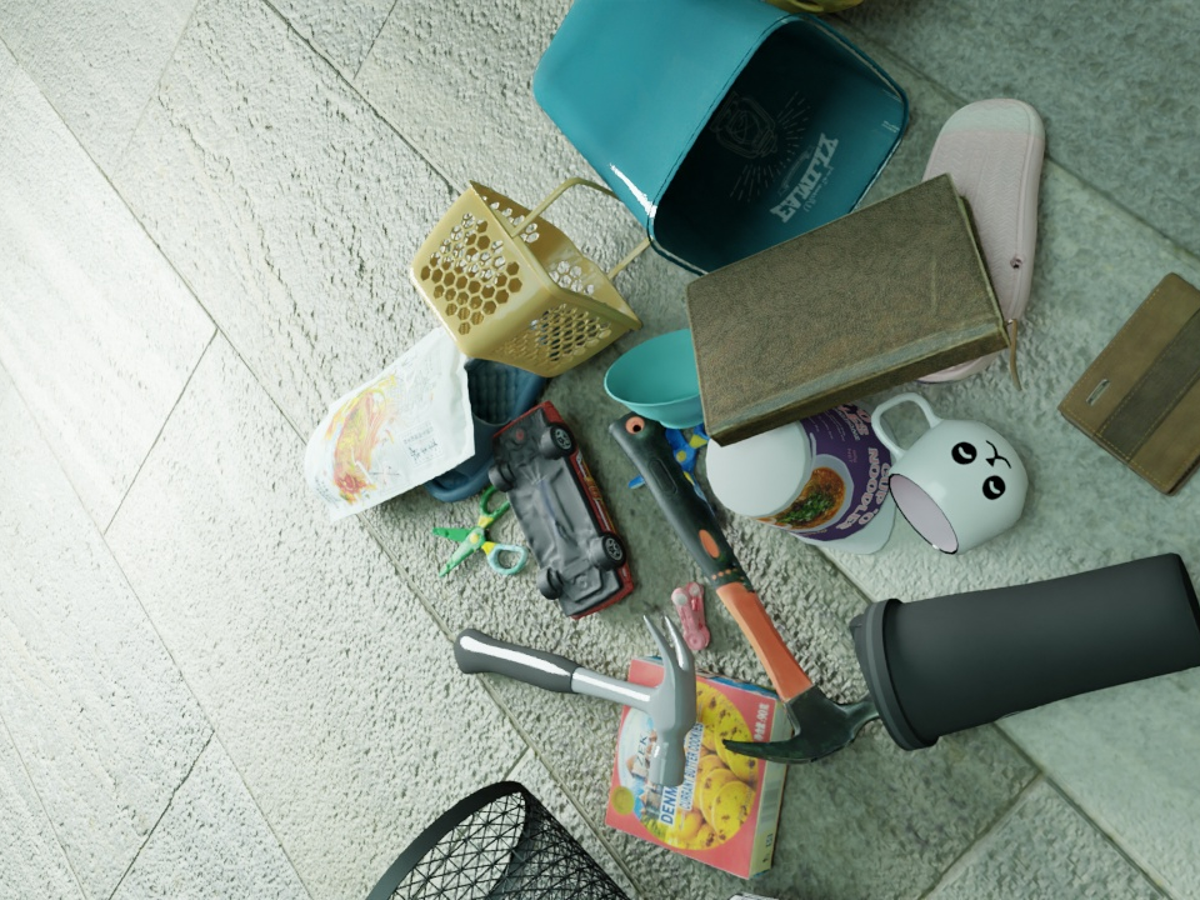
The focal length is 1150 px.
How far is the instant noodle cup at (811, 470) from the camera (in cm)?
85.7
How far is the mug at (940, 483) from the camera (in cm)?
80.8
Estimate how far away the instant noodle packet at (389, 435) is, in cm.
111.0
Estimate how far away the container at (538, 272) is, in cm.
95.5
